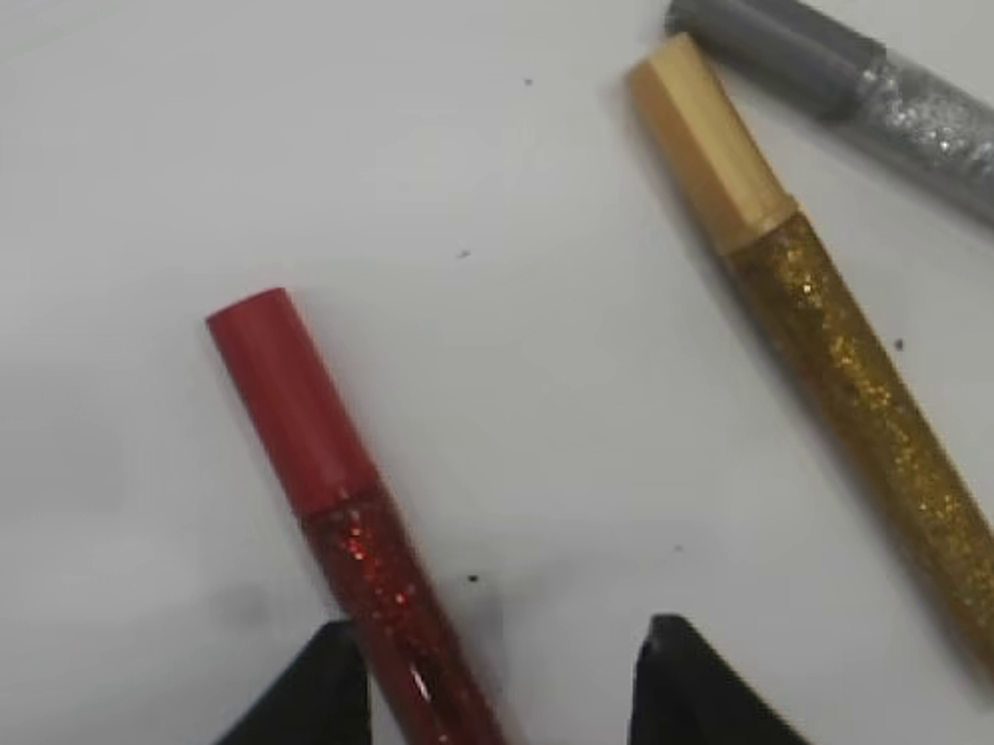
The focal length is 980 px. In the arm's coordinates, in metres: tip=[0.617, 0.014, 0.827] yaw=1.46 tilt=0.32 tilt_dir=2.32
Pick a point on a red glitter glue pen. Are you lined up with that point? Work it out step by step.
Red glitter glue pen: pixel (394, 622)
Going straight down, the gripper lands at: (444, 560)
Offset right in the image ≈ -0.009 m
Offset up in the image ≈ -0.005 m
Image right, in the arm's axes = (cos(yaw), sin(yaw)) = (cos(1.46), sin(1.46)) = (0.111, 0.994)
Image up, in the arm's axes = (-sin(yaw), cos(yaw)) = (-0.994, 0.111)
Move = offset right * image right + offset up * image up = -0.009 * (0.111, 0.994) + (-0.005) * (-0.994, 0.111) = (0.004, -0.010) m
Target = tip + move = (0.617, 0.014) + (0.004, -0.010) = (0.621, 0.004) m
Length of the move = sqrt(0.004^2 + (-0.010)^2) = 0.011 m
Lined up (within 0.02 m)? 0.011 < 0.02, so yes
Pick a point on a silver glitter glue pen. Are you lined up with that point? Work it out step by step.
Silver glitter glue pen: pixel (913, 130)
Going straight down, the gripper lands at: (444, 560)
Offset right in the image ≈ 0.074 m
Offset up in the image ≈ 0.067 m
Image right, in the arm's axes = (cos(yaw), sin(yaw)) = (cos(1.46), sin(1.46)) = (0.111, 0.994)
Image up, in the arm's axes = (-sin(yaw), cos(yaw)) = (-0.994, 0.111)
Move = offset right * image right + offset up * image up = 0.074 * (0.111, 0.994) + 0.067 * (-0.994, 0.111) = (-0.058, 0.081) m
Target = tip + move = (0.617, 0.014) + (-0.058, 0.081) = (0.559, 0.095) m
Length of the move = sqrt((-0.058)^2 + 0.081^2) = 0.100 m
Lined up (within 0.02 m)? 0.100 >= 0.02, so no
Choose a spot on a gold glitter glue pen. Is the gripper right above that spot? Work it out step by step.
Gold glitter glue pen: pixel (843, 368)
Going straight down, the gripper lands at: (444, 560)
Offset right in the image ≈ 0.062 m
Offset up in the image ≈ 0.030 m
Image right, in the arm's axes = (cos(yaw), sin(yaw)) = (cos(1.46), sin(1.46)) = (0.111, 0.994)
Image up, in the arm's axes = (-sin(yaw), cos(yaw)) = (-0.994, 0.111)
Move = offset right * image right + offset up * image up = 0.062 * (0.111, 0.994) + 0.030 * (-0.994, 0.111) = (-0.023, 0.065) m
Target = tip + move = (0.617, 0.014) + (-0.023, 0.065) = (0.594, 0.079) m
Length of the move = sqrt((-0.023)^2 + 0.065^2) = 0.069 m
Lined up (within 0.02 m)? 0.069 >= 0.02, so no
